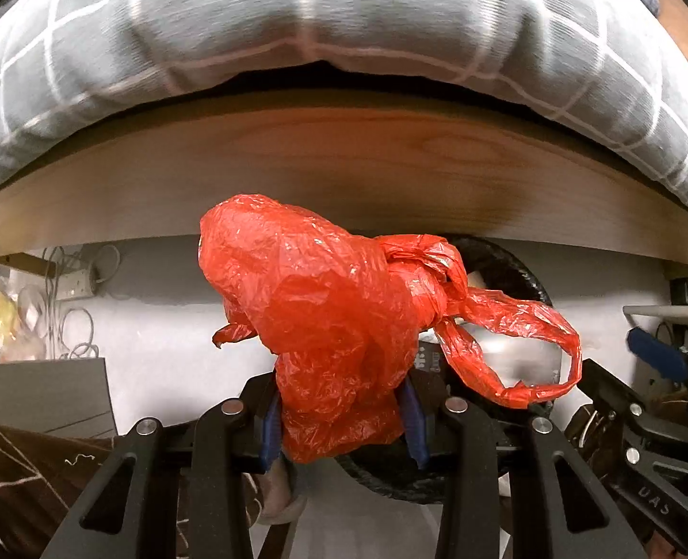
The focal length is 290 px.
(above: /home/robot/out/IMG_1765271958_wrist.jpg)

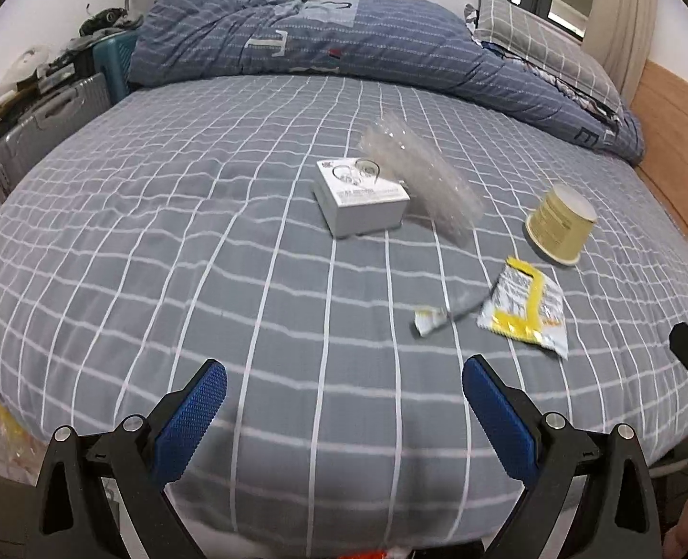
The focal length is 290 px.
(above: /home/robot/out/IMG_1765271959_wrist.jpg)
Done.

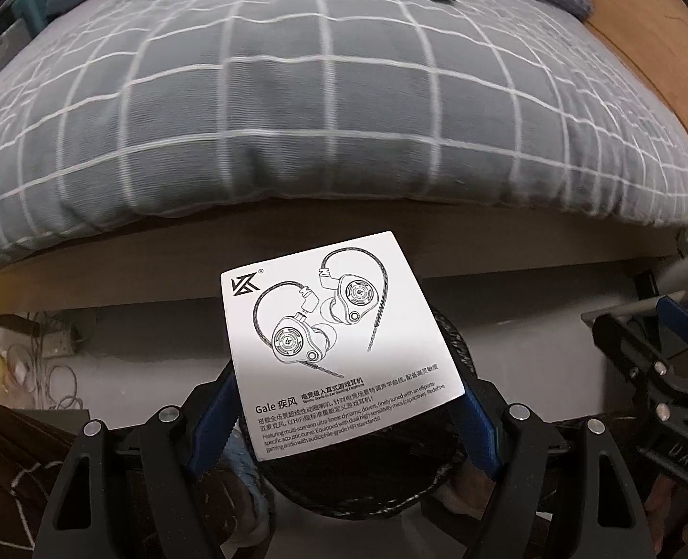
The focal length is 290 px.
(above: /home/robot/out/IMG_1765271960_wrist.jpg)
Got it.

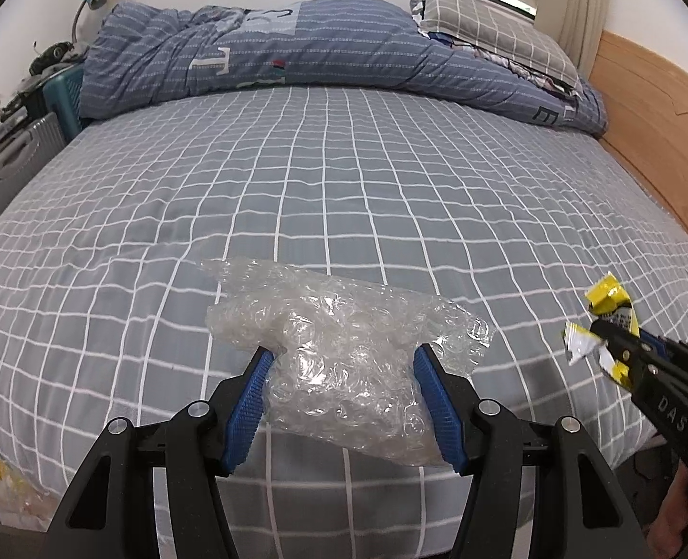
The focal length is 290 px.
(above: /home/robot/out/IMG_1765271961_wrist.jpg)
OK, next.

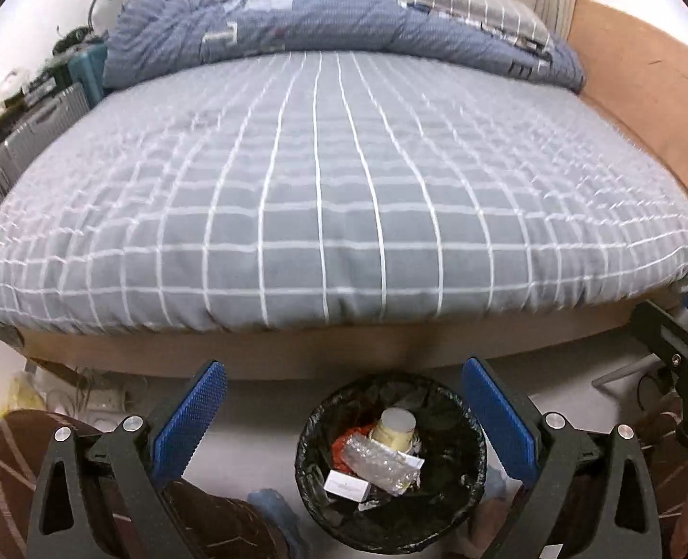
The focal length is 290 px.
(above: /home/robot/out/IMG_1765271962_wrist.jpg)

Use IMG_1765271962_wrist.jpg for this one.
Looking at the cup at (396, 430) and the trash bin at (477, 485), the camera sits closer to the trash bin.
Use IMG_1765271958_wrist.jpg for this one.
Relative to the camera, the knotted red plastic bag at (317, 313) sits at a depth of 7.7 cm.
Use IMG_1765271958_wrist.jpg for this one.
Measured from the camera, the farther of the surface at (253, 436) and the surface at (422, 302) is the surface at (422, 302).
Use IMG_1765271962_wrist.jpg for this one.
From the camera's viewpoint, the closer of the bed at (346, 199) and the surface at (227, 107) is the bed at (346, 199).
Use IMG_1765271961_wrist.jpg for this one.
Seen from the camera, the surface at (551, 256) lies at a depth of 30.4 cm.
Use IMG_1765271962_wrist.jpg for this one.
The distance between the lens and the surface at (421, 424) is 47.6 cm.
